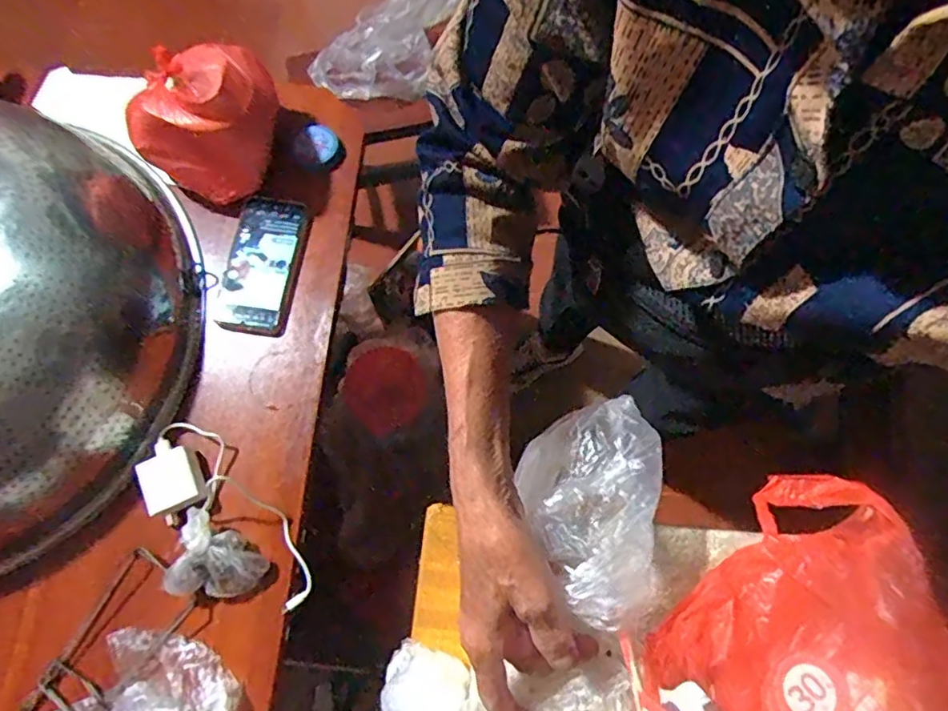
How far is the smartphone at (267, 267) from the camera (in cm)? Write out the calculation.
Opposite edges: (277, 199), (245, 333)
True size parallel to the image plane ≈ 16.4 cm
Apparent size = √((277 − 245)² + (333 − 199)²) = 138 px
Focal length ≈ 590 px
Distance = focal length × true size / apparent size = 590 × 16.4 / 138 = 70.1 cm
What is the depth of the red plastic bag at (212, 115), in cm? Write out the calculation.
Opposite edges: (216, 43), (217, 206)
True size parallel to the image plane ≈ 18.7 cm
Apparent size = √((217 − 216)² + (206 − 43)²) = 163 px
Distance = focal length × true size / apparent size = 590 × 18.7 / 163 = 67.7 cm
